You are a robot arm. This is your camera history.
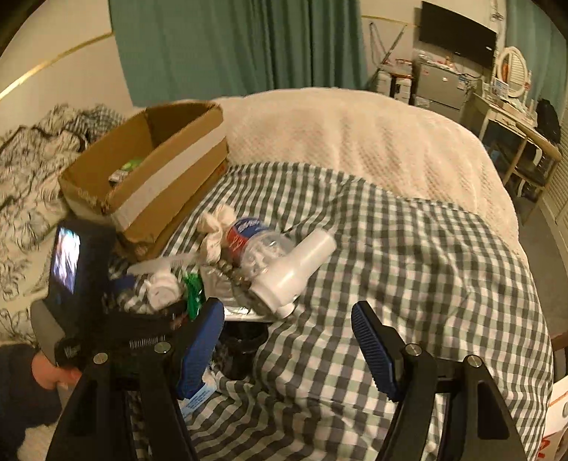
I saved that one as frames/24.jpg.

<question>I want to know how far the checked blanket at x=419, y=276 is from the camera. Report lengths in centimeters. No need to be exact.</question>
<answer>Maybe 20 cm.</answer>
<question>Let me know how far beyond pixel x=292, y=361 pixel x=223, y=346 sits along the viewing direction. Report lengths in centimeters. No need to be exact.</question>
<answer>Roughly 5 cm farther from the camera.</answer>
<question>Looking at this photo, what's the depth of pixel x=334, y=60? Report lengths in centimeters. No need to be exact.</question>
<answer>Roughly 172 cm from the viewpoint.</answer>
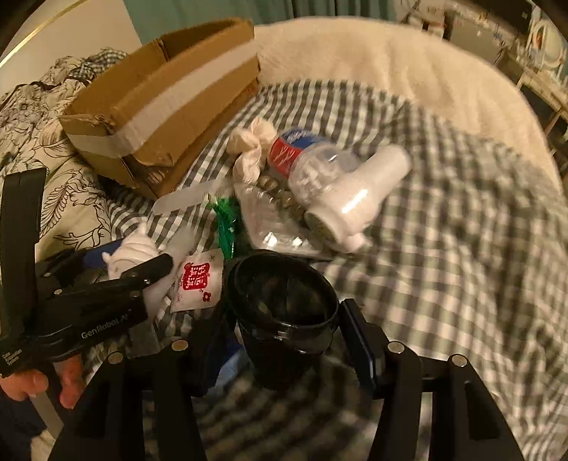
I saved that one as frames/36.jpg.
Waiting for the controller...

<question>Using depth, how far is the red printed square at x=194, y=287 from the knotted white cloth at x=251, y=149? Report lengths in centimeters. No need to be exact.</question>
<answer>That's roughly 15 cm.</answer>
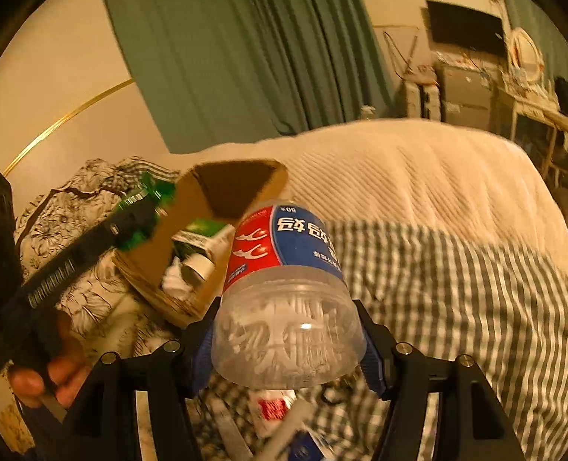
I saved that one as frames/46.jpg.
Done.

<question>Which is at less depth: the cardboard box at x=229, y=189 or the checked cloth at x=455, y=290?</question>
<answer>The checked cloth is closest.</answer>
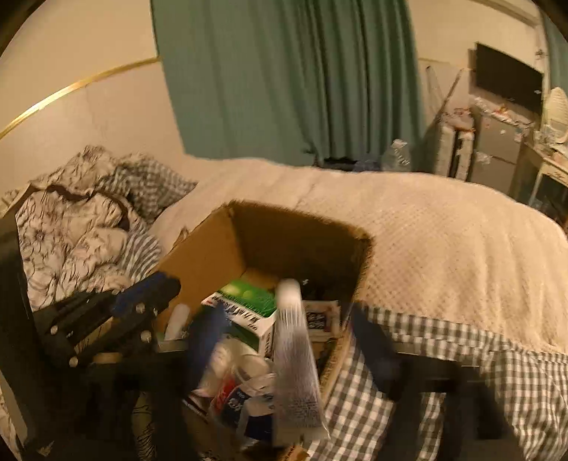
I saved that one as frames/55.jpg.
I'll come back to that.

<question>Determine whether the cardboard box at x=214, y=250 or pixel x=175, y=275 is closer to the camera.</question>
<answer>Pixel x=175, y=275 is nearer the lens.</answer>
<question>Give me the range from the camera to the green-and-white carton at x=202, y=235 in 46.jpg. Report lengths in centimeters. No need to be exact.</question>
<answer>I'd say 38 cm.</answer>
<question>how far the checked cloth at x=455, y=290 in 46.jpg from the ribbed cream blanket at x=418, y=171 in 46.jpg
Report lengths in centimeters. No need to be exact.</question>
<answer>I get 26 cm.</answer>
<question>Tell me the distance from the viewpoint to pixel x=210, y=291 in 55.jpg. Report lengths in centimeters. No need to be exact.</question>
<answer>About 34 cm.</answer>
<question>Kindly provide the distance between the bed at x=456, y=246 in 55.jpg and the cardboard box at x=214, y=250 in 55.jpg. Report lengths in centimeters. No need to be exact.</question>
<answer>I'd say 39 cm.</answer>
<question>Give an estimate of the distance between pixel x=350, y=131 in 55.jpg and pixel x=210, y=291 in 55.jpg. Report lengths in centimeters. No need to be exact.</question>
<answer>About 218 cm apart.</answer>
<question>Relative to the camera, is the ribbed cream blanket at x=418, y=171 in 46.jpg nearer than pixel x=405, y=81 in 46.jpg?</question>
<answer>yes</answer>
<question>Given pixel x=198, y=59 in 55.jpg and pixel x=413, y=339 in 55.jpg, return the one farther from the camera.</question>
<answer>My answer is pixel x=198, y=59 in 55.jpg.</answer>
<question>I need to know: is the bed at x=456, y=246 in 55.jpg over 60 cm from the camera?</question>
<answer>no</answer>
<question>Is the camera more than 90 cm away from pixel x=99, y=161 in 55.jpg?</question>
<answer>no</answer>
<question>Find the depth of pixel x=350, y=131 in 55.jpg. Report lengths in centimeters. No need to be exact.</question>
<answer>Around 208 cm.</answer>
